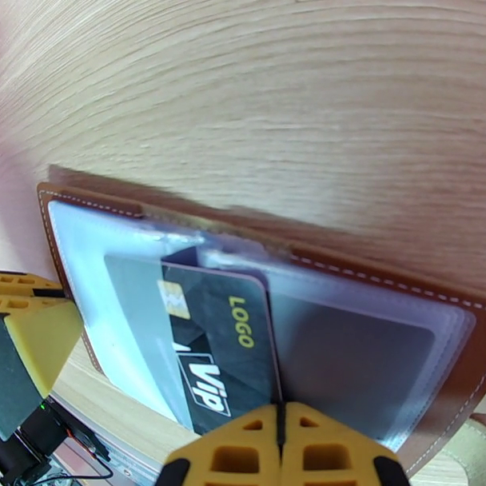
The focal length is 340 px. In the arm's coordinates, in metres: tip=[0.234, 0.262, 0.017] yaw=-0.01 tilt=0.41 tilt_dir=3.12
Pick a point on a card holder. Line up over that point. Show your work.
Card holder: at (474, 312)
Where the gripper would land: (298, 391)
Gap right in the picture ≈ 0.041 m
Gap up in the picture ≈ 0.045 m
Picture right, in the arm's axes = (cos(yaw), sin(yaw)) = (cos(-0.01), sin(-0.01)) = (1.000, -0.010)
Picture up, in the arm's axes = (-sin(yaw), cos(yaw)) = (0.010, 1.000)
Move = gap right · picture right + gap up · picture up = 0.041 · (1.000, -0.010) + 0.045 · (0.010, 1.000) = (0.041, 0.045) m
Goal = tip + move = (0.234, 0.262) + (0.041, 0.045) = (0.275, 0.307) m
Length of the move = √(0.041² + 0.045²) = 0.061 m
Lined up before moving (within 0.02 m)? 0.061 ≥ 0.02, so no
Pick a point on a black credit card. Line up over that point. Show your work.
Black credit card: at (218, 352)
Where the gripper would land: (298, 391)
Gap right in the picture ≈ -0.020 m
Gap up in the picture ≈ 0.019 m
Picture right, in the arm's axes = (cos(yaw), sin(yaw)) = (cos(-0.01), sin(-0.01)) = (1.000, -0.010)
Picture up, in the arm's axes = (-sin(yaw), cos(yaw)) = (0.010, 1.000)
Move = gap right · picture right + gap up · picture up = -0.020 · (1.000, -0.010) + 0.019 · (0.010, 1.000) = (-0.020, 0.019) m
Goal = tip + move = (0.234, 0.262) + (-0.020, 0.019) = (0.214, 0.281) m
Length of the move = √((-0.020)² + 0.019²) = 0.028 m
Lined up before moving (within 0.02 m)? 0.028 ≥ 0.02, so no
